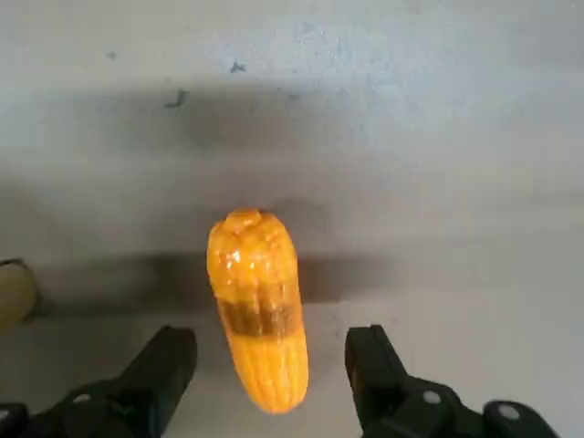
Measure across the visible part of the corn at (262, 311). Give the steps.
True span ≈ 4.3 cm
Endpoints: (220, 316), (301, 307)
Span in the image = √((301 − 220)² + (316 − 307)²) = 81 px
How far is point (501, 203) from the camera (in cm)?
20.2
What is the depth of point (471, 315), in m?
0.227
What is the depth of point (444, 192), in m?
0.199
